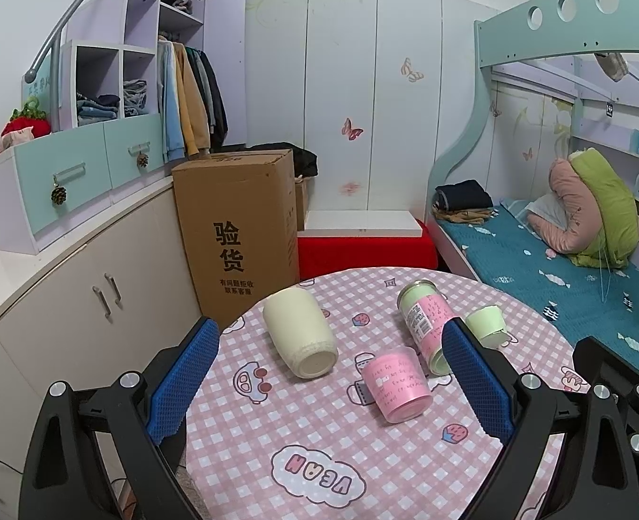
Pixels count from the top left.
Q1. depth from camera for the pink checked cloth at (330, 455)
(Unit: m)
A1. Approximately 0.252 metres

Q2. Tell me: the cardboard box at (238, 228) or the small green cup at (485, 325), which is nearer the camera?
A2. The small green cup

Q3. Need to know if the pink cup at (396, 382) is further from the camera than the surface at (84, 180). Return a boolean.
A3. False

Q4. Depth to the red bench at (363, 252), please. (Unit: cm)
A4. Approximately 147.4 centimetres

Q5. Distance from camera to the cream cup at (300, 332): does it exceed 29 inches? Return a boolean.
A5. False

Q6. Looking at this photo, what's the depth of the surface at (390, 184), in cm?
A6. Approximately 168.6 centimetres

